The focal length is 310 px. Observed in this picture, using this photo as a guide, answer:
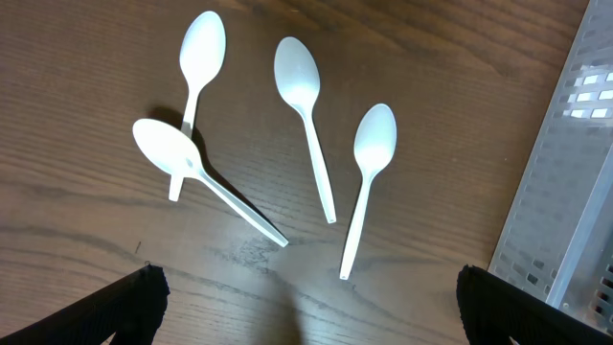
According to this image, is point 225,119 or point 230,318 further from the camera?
point 230,318

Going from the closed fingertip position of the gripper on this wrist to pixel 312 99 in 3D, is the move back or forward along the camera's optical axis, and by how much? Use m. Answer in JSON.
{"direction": "forward", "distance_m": 0.175}

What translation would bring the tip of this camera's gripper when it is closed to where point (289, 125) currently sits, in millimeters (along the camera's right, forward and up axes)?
(-16, 182, 77)

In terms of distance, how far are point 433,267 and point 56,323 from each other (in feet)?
0.999

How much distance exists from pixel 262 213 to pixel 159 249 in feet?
0.349

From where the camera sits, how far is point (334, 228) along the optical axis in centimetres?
29.5

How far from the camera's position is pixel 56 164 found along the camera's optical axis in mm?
280

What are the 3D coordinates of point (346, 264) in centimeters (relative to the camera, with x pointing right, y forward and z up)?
(3.6, 29.9, -8.8)

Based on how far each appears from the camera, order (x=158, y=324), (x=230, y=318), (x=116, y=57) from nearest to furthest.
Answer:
(x=158, y=324)
(x=116, y=57)
(x=230, y=318)

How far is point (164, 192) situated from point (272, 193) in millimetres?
100

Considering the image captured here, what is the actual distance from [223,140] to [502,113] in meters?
0.253

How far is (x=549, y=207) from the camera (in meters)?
0.246

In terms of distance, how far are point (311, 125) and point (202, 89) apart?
0.100 meters

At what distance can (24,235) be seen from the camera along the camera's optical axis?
291 mm

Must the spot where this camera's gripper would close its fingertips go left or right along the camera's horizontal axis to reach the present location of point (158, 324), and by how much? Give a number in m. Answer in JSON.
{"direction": "left", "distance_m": 0.044}

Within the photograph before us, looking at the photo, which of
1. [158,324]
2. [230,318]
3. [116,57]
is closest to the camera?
[158,324]

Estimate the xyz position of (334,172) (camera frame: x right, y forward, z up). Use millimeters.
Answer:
(24, 286, 0)

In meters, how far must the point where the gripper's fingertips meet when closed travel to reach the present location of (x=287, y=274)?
0.217

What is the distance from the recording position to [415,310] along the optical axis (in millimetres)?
311

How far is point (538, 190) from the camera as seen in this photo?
26.4 centimetres

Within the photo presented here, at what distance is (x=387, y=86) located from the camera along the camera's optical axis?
10.77 inches

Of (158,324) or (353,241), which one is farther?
(353,241)

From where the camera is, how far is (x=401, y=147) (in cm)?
28.3

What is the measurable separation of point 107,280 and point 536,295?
0.376 metres

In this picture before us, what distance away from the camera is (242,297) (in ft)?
1.002

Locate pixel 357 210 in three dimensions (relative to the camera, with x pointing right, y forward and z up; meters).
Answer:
(0.046, 0.290, -0.034)

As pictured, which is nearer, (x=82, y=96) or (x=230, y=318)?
(x=82, y=96)
